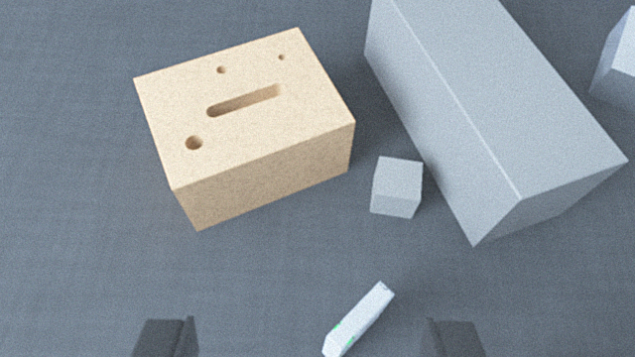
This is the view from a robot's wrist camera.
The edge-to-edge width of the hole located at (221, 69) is 0.6cm.
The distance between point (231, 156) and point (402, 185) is 9.4cm.
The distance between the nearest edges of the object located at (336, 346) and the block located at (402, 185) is 5.6cm.
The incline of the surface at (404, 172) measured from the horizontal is 0 deg.
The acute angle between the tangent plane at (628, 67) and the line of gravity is 89 deg.
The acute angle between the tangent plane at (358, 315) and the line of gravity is 89 deg.
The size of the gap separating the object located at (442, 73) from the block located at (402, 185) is 1.3cm.
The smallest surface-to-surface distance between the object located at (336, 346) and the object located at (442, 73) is 7.0cm.
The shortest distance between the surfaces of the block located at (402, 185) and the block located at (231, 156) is 1.7cm.
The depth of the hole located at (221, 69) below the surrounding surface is 0.6cm.
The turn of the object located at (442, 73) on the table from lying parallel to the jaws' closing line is 69 deg.
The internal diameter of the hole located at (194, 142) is 0.9cm.
